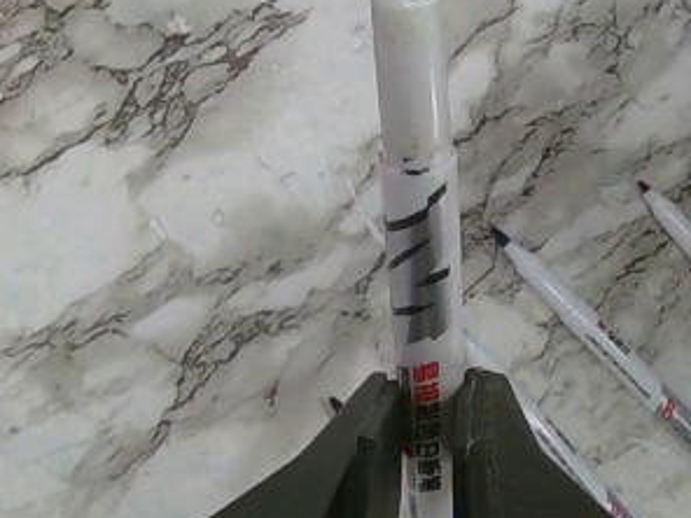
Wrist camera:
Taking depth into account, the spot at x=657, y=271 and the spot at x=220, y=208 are 14.6 centimeters apart.
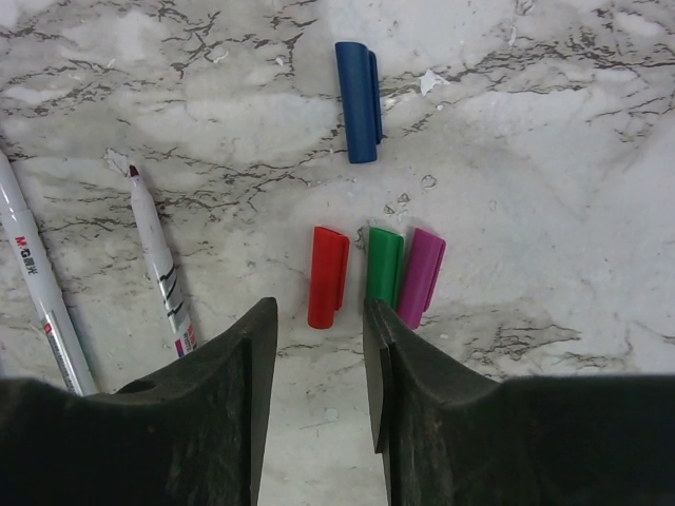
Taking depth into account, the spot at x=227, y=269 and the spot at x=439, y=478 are 13.1 centimeters apart.
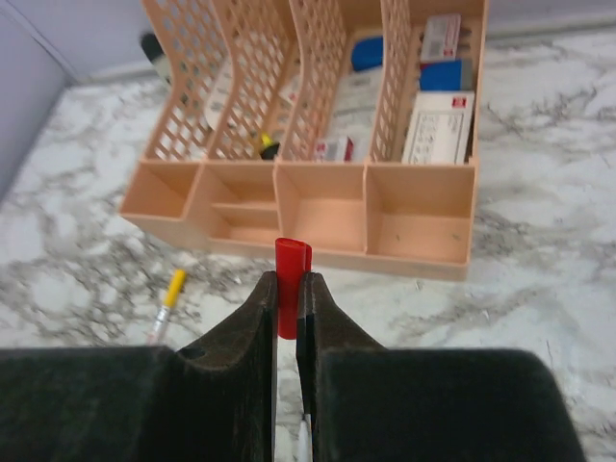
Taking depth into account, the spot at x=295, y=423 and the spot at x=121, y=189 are 53.2 centimeters apart.
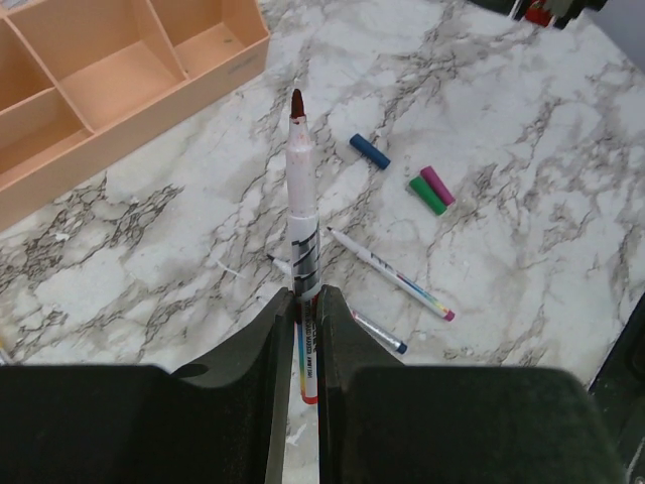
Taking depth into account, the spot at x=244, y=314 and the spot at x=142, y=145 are 15.8 centimeters apart.
